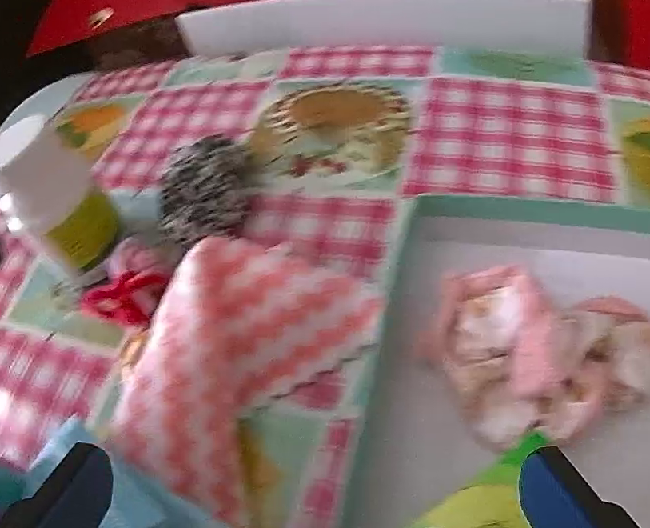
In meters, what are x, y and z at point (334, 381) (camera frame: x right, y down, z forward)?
(0.004, 0.050, 0.207)

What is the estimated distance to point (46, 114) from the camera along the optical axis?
0.46 metres

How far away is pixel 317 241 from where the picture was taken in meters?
0.26

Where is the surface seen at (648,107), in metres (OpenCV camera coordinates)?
(0.220, -0.111, 0.272)

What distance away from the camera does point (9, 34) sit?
578 mm

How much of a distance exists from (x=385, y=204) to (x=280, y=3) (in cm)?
27.8

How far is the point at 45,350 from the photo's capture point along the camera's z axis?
25.7 centimetres

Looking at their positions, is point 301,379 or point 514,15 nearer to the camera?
point 301,379

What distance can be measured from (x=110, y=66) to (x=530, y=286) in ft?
2.47

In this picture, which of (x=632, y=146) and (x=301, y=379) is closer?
(x=301, y=379)

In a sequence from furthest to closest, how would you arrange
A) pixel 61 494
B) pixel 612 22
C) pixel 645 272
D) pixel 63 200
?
pixel 612 22 → pixel 63 200 → pixel 645 272 → pixel 61 494

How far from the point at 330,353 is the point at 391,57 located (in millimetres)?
253

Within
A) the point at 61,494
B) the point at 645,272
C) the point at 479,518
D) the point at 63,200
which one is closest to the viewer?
the point at 61,494

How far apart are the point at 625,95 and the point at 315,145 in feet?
0.73

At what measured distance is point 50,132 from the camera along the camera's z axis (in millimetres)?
226

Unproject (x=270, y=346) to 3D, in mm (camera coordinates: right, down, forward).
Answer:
(-23, 35, 210)

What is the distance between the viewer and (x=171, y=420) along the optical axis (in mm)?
176

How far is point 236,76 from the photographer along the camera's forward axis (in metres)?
0.39

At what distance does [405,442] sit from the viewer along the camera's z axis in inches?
7.03

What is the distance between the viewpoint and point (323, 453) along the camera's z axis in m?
0.19

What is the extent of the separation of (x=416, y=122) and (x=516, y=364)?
187mm

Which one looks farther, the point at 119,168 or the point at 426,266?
the point at 119,168

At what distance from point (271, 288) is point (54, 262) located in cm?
14.4
